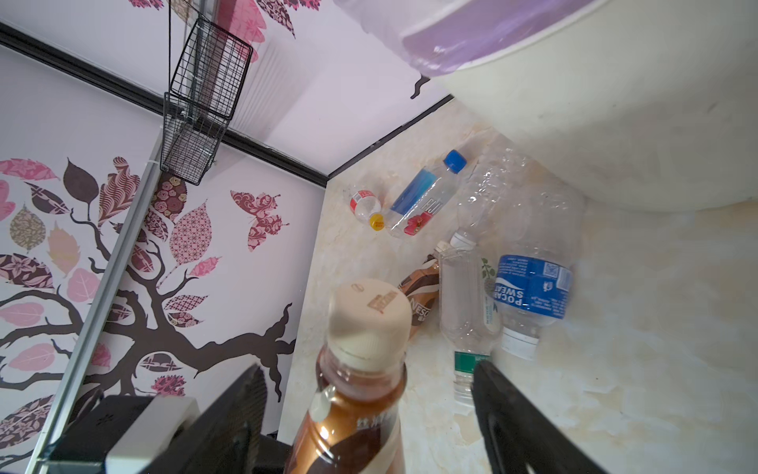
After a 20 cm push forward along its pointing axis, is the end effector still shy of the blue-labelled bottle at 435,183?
yes
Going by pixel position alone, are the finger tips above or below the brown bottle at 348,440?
above
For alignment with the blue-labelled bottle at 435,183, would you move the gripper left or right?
right
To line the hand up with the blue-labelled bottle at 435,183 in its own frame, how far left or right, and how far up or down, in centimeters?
right by 10.3 cm and down by 4.3 cm
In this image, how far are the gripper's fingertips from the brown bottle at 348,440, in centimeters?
approximately 3.1 cm
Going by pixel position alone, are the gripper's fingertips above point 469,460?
yes
